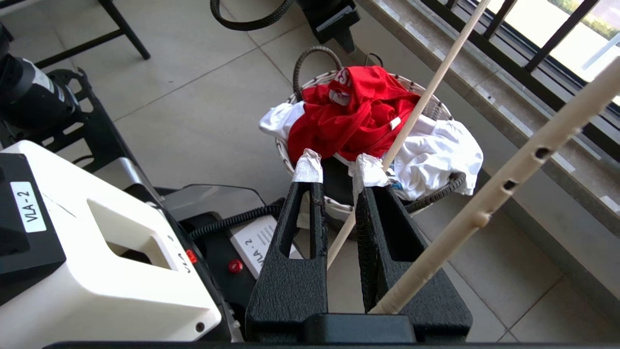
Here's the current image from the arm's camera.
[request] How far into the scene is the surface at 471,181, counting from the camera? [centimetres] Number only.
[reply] 58
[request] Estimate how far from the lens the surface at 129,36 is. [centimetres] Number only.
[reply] 107
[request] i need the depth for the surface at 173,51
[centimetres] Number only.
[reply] 118
